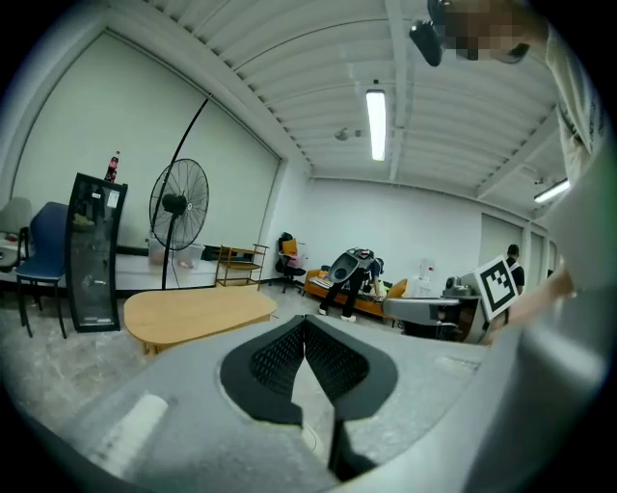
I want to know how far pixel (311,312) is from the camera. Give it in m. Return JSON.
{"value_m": 2.107}
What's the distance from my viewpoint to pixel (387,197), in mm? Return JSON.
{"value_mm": 2849}
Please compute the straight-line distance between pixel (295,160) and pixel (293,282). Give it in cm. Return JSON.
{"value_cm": 277.8}
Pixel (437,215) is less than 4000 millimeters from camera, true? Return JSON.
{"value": true}
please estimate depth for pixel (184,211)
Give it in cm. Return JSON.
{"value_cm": 106.2}
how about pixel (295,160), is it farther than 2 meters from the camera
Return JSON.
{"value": true}
